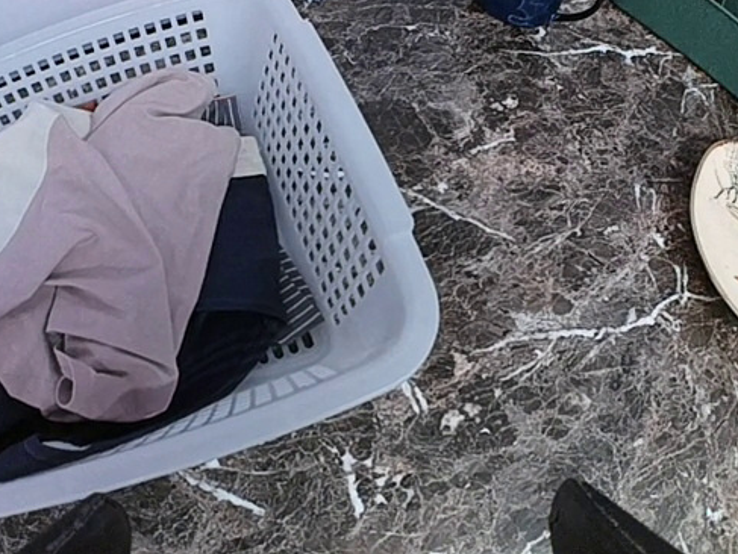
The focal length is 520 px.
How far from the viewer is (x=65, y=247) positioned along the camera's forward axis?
226 millimetres

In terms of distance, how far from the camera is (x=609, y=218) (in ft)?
1.22

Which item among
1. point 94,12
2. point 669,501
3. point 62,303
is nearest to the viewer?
point 62,303

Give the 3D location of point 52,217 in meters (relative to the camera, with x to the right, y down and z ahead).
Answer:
(-0.161, -0.029, 0.229)

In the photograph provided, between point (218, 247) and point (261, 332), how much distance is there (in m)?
0.06

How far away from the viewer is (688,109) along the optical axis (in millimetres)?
433

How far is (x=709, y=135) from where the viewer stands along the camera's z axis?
42.5cm

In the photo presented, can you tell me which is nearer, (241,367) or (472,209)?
(241,367)

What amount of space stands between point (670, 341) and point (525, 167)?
17.3 cm

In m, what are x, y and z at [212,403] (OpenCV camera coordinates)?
(-0.083, 0.069, 0.267)

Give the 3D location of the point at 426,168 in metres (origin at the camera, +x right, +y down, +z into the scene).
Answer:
(0.042, -0.077, 0.368)

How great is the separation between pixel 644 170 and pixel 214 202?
13.56 inches

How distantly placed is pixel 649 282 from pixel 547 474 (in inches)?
6.48

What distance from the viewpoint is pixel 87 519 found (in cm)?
7.6

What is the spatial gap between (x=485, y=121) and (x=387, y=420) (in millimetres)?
238

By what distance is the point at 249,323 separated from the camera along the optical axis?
0.957 ft

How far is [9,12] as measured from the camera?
0.32 m

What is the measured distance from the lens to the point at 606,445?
0.31m

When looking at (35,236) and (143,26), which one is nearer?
(35,236)

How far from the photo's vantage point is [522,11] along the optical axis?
41.8 centimetres

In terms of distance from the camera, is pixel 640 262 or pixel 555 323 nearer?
pixel 555 323

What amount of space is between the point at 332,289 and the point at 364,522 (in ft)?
0.45

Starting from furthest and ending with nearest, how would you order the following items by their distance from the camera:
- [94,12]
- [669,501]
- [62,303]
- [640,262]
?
[640,262] → [669,501] → [94,12] → [62,303]
